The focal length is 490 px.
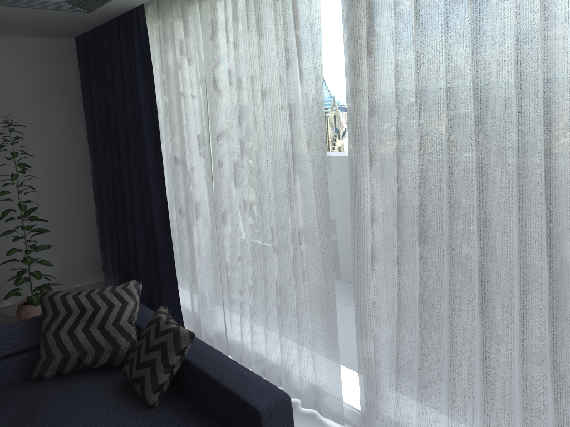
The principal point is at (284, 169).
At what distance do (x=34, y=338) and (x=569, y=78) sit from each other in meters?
2.95

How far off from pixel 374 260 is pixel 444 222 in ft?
1.21

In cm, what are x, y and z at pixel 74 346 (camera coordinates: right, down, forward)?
(-116, 98, 272)

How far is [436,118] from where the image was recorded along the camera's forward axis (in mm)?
1911

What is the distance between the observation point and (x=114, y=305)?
112 inches

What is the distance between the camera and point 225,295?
11.1 ft

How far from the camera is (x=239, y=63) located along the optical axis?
287 cm

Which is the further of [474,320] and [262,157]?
[262,157]

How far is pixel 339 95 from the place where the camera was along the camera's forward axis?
2.48 metres

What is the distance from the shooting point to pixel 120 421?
2.27 m

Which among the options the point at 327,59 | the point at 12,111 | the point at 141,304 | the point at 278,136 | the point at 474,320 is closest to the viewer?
the point at 474,320

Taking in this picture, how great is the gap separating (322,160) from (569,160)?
1163 mm

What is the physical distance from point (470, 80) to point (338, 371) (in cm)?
164

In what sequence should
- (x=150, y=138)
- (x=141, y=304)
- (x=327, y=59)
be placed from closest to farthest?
(x=327, y=59) → (x=141, y=304) → (x=150, y=138)

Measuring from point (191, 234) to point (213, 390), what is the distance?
1.53m

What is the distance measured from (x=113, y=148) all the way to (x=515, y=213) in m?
3.49

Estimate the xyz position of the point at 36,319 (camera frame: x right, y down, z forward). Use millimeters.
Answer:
(-1460, 884, 2888)

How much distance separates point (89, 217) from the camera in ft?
16.3

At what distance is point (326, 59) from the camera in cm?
252

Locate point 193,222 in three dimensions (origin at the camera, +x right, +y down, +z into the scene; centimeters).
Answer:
(-66, 39, 357)

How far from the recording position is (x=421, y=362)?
2.05 m

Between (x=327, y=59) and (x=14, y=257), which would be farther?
(x=14, y=257)

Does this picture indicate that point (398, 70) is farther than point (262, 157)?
No
